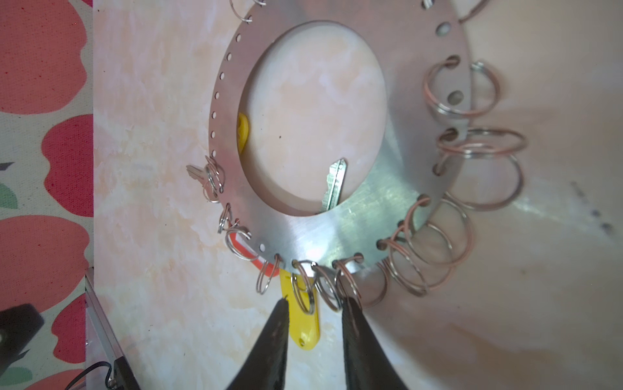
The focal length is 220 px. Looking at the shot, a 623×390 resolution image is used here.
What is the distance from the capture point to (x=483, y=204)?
0.074 m

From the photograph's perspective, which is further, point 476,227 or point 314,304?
point 314,304

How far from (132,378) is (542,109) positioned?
1.547 ft

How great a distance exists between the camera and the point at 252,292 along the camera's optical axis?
0.146 metres

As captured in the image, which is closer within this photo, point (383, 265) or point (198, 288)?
point (383, 265)

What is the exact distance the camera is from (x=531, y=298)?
69 millimetres

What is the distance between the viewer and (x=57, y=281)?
412 mm

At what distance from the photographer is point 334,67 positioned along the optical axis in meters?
0.103

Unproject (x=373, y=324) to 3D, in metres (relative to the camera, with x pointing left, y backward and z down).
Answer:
(-0.027, -0.099, 0.059)

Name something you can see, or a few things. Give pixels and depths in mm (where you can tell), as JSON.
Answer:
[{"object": "yellow plastic tag", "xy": [303, 332], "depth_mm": 120}, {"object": "flat grey metal keyring disc", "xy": [336, 229]}]

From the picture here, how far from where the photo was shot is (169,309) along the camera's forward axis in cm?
22.1

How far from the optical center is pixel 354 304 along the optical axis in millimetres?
87

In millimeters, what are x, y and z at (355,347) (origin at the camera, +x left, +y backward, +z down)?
(-13, -68, 47)

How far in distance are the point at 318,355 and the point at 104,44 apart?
0.418 m

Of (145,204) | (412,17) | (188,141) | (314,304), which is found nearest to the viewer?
(412,17)

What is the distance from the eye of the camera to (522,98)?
0.222 feet

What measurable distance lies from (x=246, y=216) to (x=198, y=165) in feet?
0.235
